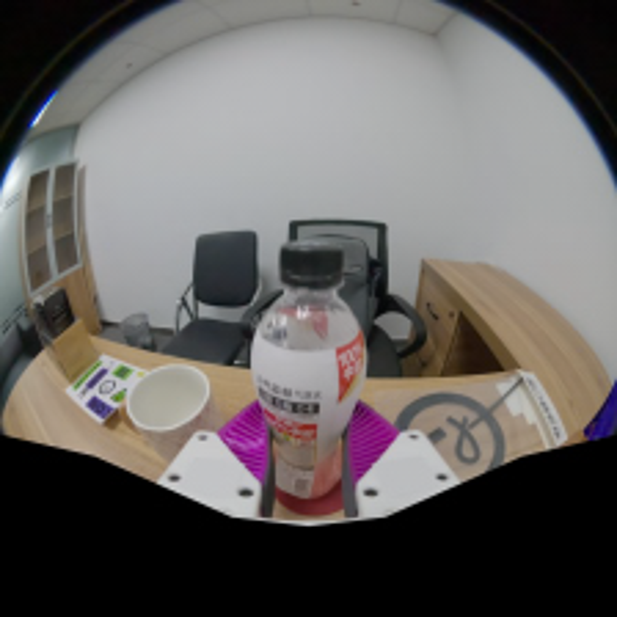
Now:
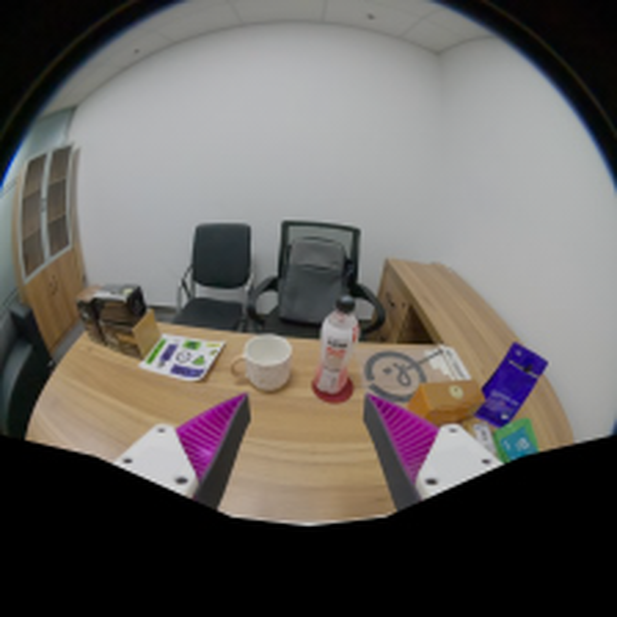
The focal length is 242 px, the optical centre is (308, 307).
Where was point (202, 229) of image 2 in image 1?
[202, 240]
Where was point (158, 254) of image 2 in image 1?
[164, 272]
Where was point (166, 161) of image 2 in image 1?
[167, 171]
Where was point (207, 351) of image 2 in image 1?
[134, 383]
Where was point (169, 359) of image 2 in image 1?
[92, 387]
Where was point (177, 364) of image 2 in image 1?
[96, 396]
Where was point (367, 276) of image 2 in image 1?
[400, 284]
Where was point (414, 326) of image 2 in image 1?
[467, 342]
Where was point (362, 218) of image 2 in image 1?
[389, 217]
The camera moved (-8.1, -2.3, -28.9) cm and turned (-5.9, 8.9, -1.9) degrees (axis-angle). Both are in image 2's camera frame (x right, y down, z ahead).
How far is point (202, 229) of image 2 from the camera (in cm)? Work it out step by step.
In image 1: (202, 240)
Lens distortion: too large to triangulate
Depth by eye ≈ 131.3 cm
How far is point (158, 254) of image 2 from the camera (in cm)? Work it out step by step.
In image 1: (164, 272)
Lens distortion: too large to triangulate
Depth by eye ≈ 160.7 cm
